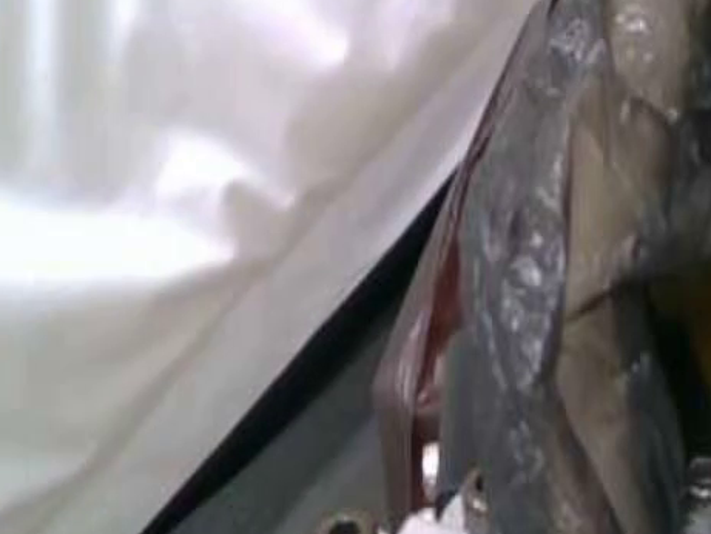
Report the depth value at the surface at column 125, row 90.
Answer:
Roughly 296mm
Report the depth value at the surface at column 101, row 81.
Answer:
Roughly 292mm
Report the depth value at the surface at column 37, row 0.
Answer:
Roughly 279mm
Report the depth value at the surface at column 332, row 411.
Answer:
Roughly 432mm
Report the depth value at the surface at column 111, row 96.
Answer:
Roughly 296mm
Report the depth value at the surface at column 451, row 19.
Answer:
Roughly 344mm
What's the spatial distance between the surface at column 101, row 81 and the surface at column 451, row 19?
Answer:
Roughly 147mm
